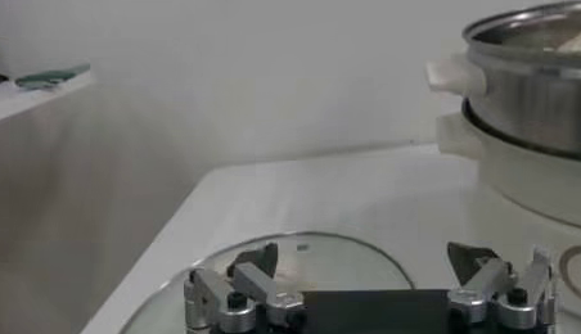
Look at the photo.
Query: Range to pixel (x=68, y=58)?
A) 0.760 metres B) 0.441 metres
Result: A)
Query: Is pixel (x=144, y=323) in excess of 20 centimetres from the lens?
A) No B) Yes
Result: B)
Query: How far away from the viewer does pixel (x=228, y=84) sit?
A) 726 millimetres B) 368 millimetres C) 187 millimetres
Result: A)
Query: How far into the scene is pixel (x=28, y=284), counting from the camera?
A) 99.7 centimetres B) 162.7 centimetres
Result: A)
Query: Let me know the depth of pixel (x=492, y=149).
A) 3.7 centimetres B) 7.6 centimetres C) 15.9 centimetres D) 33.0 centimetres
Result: D)
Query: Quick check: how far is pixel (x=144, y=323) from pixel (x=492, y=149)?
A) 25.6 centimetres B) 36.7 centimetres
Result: B)
